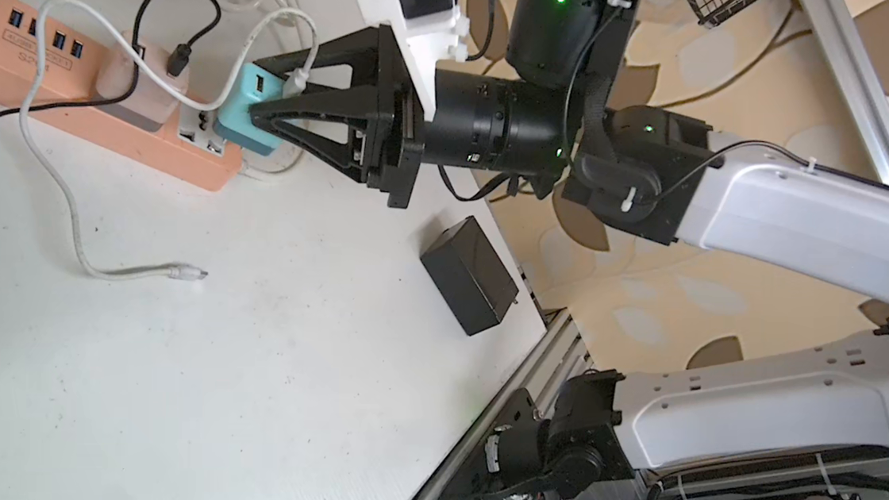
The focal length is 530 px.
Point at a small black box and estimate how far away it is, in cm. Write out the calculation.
Location: (467, 269)
Edges: (444, 232), (499, 322)
Apparent size = √((499 − 444)² + (322 − 232)²) = 105 px
Actual size ≈ 10.6 cm
Depth = focal length × actual size / apparent size = 530 × 10.6 / 105 = 53.5 cm
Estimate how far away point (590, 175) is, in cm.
34.8
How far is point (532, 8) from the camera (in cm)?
32.3
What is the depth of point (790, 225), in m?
0.320
